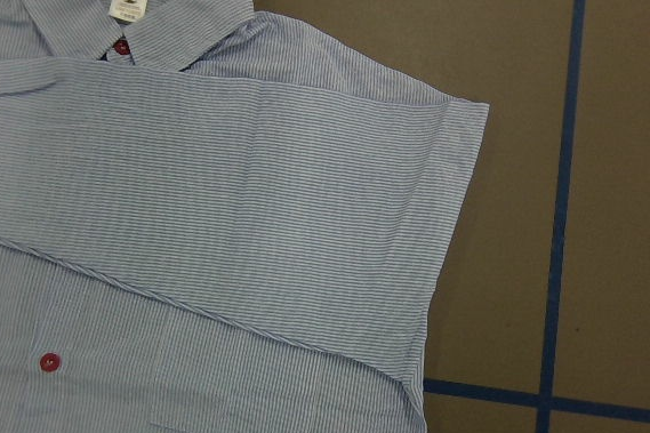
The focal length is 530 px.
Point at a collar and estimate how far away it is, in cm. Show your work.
Position in the image: (199, 13)
Endpoints: (37, 26), (237, 26)
Span in pixels = 237 − 37 = 200 px
True span ≈ 14.9 cm
Distance from the camera = focal length × true span ÷ span in pixels = 530 × 14.9 ÷ 200 = 39.5 cm
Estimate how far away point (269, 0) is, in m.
0.421
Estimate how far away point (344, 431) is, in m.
0.374
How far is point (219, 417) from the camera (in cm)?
36.9
